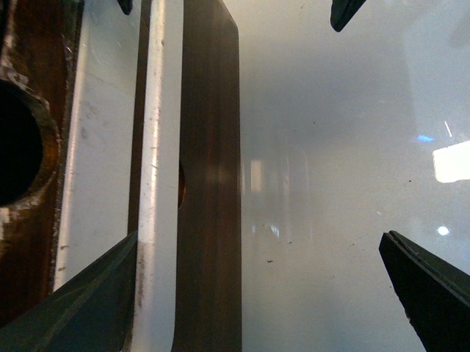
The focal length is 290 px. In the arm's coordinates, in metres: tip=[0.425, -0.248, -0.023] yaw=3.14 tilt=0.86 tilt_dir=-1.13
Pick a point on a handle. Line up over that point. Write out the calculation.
Handle: at (158, 147)
Where the gripper would land: (326, 247)
Offset right in the picture ≈ -0.027 m
Offset up in the picture ≈ 0.031 m
Picture right, in the arm's axes = (cos(yaw), sin(yaw)) = (cos(3.14), sin(3.14)) = (-1.000, 0.002)
Picture up, in the arm's axes = (-sin(yaw), cos(yaw)) = (-0.002, -1.000)
Move = offset right × picture right + offset up × picture up = -0.027 × (-1.000, 0.002) + 0.031 × (-0.002, -1.000) = (0.027, -0.031) m
Goal = tip + move = (0.425, -0.248) + (0.027, -0.031) = (0.452, -0.279) m
Length of the move = √(0.027² + (-0.031)²) = 0.041 m
Already lined up (within 0.02 m)? 0.041 ≥ 0.02, so no
